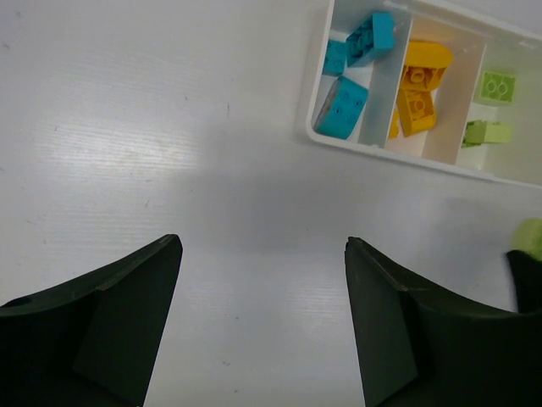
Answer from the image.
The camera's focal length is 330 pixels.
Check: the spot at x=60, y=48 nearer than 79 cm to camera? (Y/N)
Y
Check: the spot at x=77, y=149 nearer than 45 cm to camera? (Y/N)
Y
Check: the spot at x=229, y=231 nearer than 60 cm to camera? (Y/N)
Y
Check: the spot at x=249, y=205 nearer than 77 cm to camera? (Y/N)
Y
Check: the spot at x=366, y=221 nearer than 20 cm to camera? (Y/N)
N
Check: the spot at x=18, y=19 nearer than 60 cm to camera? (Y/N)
Y
